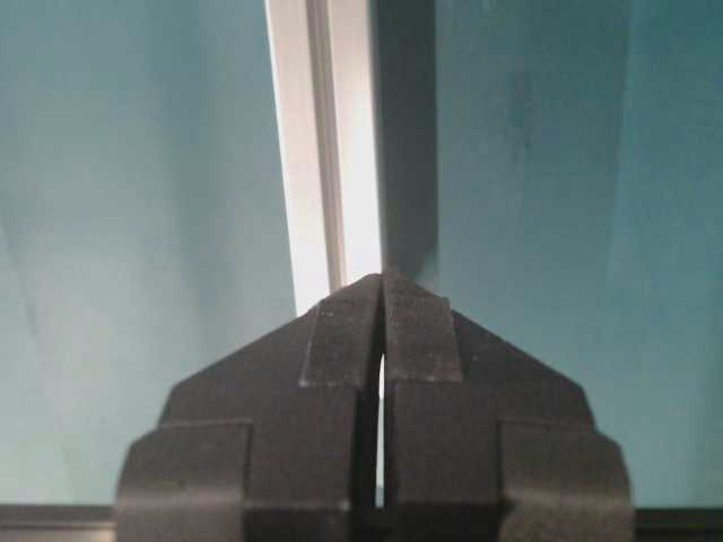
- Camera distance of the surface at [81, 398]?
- That's 12.9 in.
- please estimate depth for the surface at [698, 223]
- I'd estimate 11.1 in.
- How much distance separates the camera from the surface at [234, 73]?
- The surface at [234, 73] sits about 10.4 in away.
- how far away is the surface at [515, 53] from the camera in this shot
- The camera is 10.2 in from the surface at [515, 53].
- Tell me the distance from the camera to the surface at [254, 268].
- Estimated at 11.7 in.
